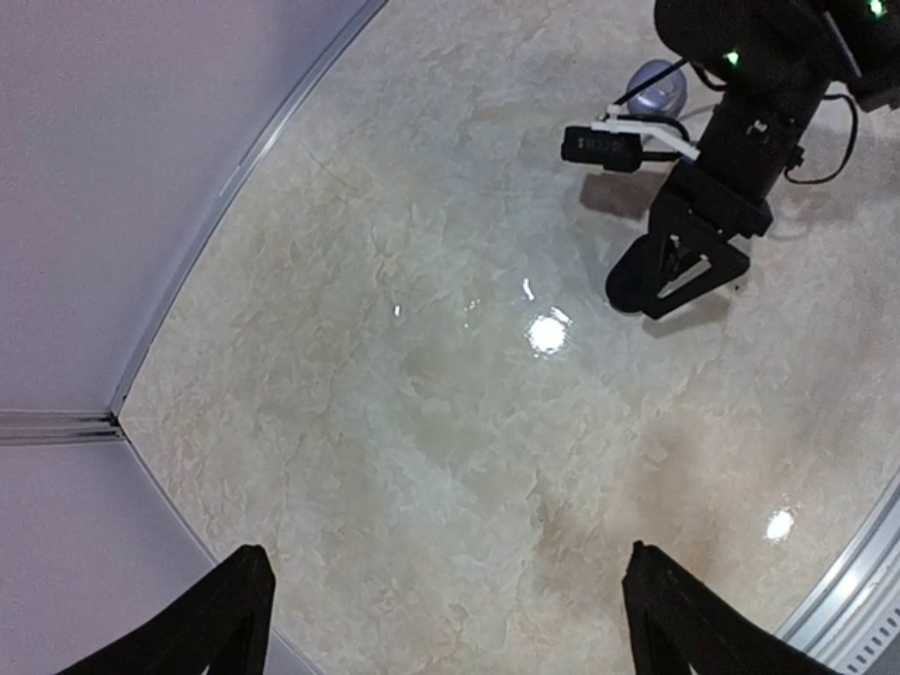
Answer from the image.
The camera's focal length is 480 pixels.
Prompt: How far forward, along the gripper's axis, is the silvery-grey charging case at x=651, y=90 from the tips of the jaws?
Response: 33.9 cm.

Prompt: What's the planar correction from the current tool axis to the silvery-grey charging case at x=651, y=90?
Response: It's 17.3 cm right and 12.7 cm up.

